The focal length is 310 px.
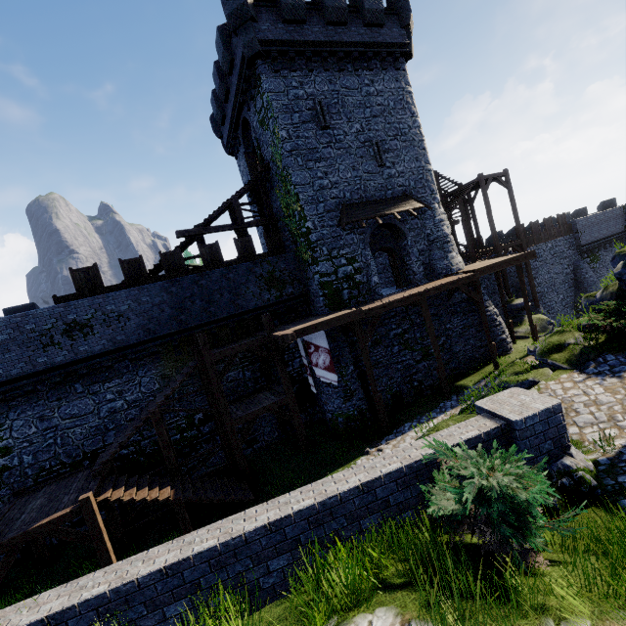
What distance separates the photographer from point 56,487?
470 inches

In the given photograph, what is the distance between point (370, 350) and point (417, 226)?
8.54 meters

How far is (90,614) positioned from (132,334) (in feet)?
41.2

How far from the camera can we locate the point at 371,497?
4945 mm

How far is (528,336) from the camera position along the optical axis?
2325cm

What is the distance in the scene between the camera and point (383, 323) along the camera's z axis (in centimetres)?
1788

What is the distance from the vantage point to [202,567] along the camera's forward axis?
4.46 metres

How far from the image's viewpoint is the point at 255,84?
1712 centimetres

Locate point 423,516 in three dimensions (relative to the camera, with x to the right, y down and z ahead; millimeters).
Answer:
(1500, 2779, 4266)

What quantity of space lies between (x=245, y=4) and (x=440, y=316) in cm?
1939

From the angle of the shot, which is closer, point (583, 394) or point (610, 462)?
point (610, 462)

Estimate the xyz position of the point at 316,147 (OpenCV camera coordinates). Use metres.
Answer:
(0.19, -9.17, 17.31)

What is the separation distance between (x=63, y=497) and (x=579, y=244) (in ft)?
138

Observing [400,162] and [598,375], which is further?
[400,162]

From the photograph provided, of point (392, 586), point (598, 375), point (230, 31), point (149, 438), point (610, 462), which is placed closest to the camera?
point (392, 586)

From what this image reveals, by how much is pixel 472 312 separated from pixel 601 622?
1944 cm

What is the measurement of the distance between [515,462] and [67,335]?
55.0 ft

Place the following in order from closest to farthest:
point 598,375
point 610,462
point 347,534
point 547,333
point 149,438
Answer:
point 347,534 → point 610,462 → point 598,375 → point 149,438 → point 547,333

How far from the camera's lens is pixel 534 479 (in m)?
3.40

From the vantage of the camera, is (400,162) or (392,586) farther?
(400,162)

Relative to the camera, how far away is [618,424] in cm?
745

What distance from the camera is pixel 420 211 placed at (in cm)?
1972

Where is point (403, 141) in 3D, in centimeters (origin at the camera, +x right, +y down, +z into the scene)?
(561, -1065, 1942)
